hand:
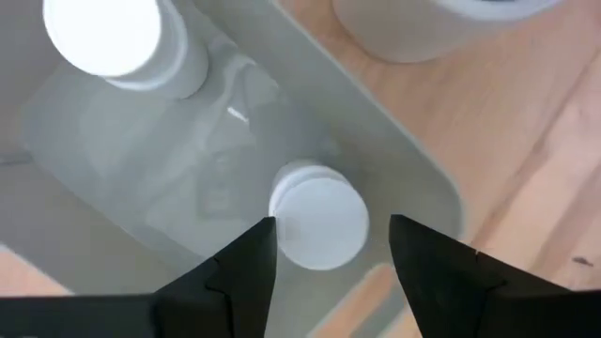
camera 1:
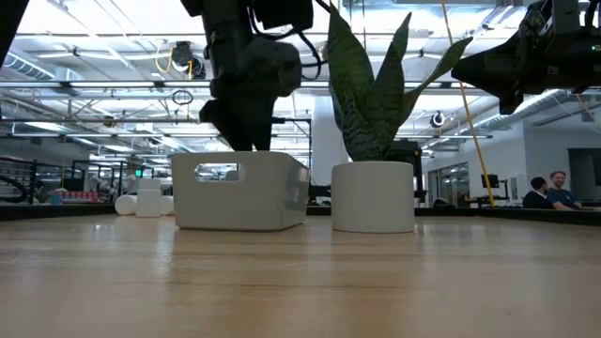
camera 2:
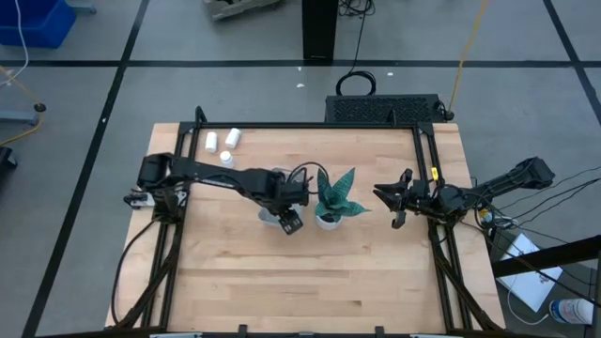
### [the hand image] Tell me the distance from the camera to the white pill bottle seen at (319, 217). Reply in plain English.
It's roughly 4.4 inches from the lens.

